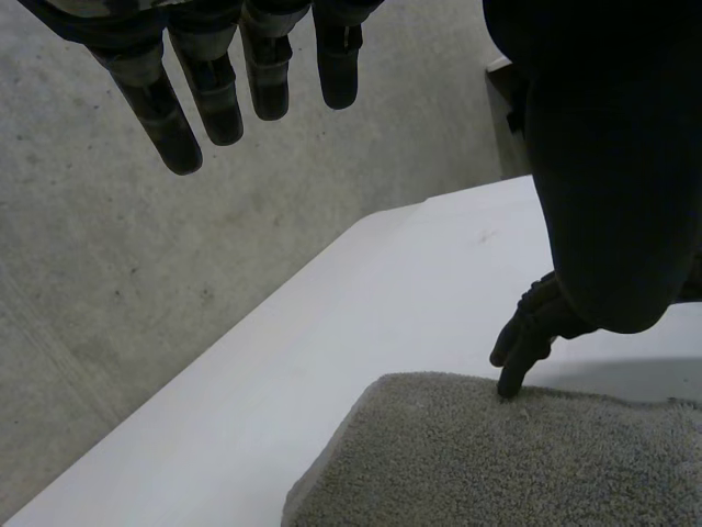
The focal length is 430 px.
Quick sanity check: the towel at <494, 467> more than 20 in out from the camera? no
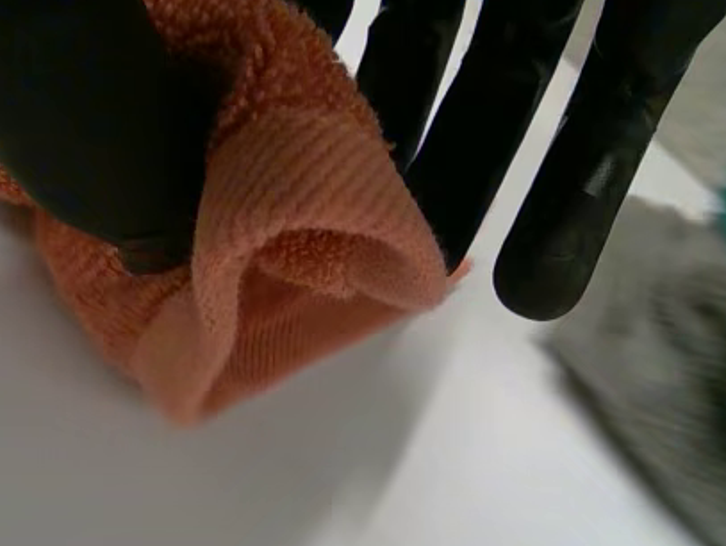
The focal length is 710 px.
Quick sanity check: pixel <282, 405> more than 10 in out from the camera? no
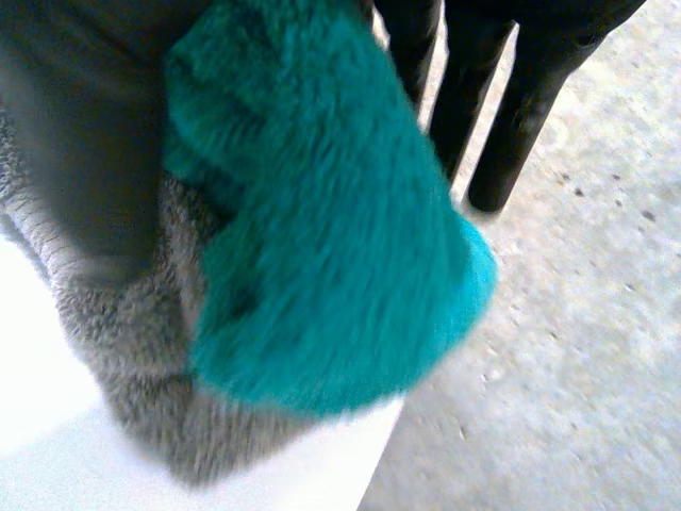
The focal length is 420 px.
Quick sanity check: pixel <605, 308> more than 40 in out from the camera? no
